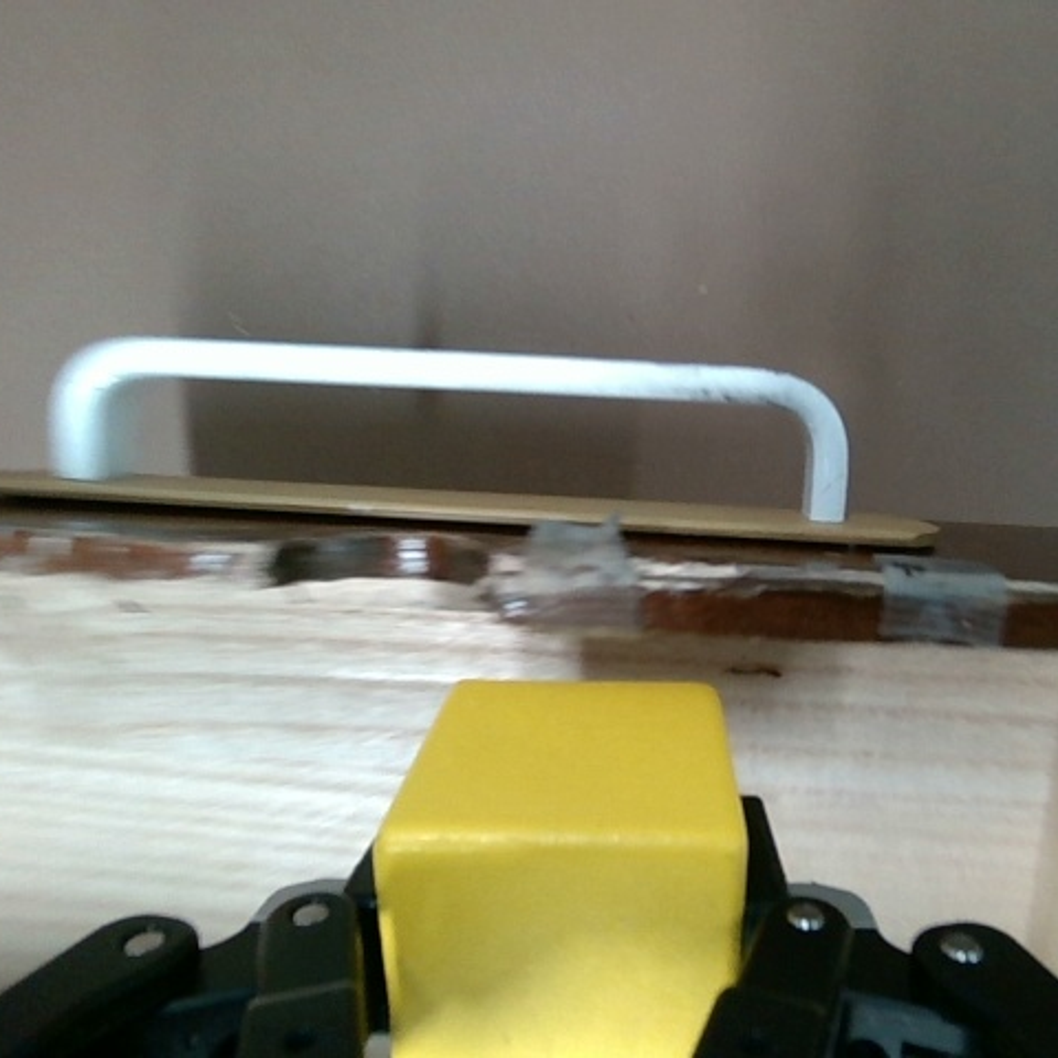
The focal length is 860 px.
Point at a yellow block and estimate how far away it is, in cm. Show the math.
Position in the image: (560, 847)
Edge pixels: (375, 869), (743, 869)
Apparent size = 743 − 375 = 368 px
Real size ≈ 4.9 cm
Depth = focal length × real size / apparent size = 860 × 4.9 / 368 = 11.5 cm
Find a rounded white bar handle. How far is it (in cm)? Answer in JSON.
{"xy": [91, 402], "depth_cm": 18.3}
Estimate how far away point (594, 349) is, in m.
0.32
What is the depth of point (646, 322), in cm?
31.5
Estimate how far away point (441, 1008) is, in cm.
11.7
